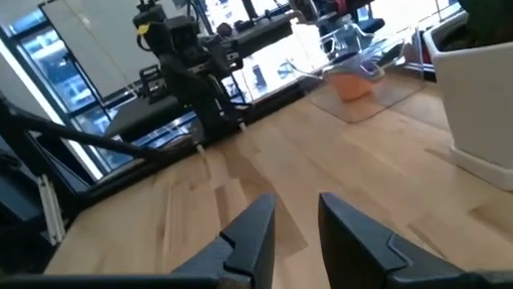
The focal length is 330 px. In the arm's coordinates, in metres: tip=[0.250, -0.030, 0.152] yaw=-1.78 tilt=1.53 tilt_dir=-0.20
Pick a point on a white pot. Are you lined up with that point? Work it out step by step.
White pot: at (511, 84)
Where the gripper would land if lowered straight down: below the picture
Error right in the picture ≈ 0.159 m
Error up in the picture ≈ 0.142 m
Picture right, in the arm's axes = (cos(yaw), sin(yaw)) = (cos(-1.78), sin(-1.78)) = (-0.208, -0.978)
Picture up, in the arm's axes = (-sin(yaw), cos(yaw)) = (0.978, -0.208)
Move = error right × picture right + error up × picture up = 0.159 × (-0.208, -0.978) + 0.142 × (0.978, -0.208) = (0.106, -0.185) m
New position = tip + move = (0.250, -0.030) + (0.106, -0.185) = (0.356, -0.215) m
Distance to move = √(0.106² + (-0.185)²) = 0.213 m
Lined up (within 0.02 m)? 0.213 ≥ 0.02, so no
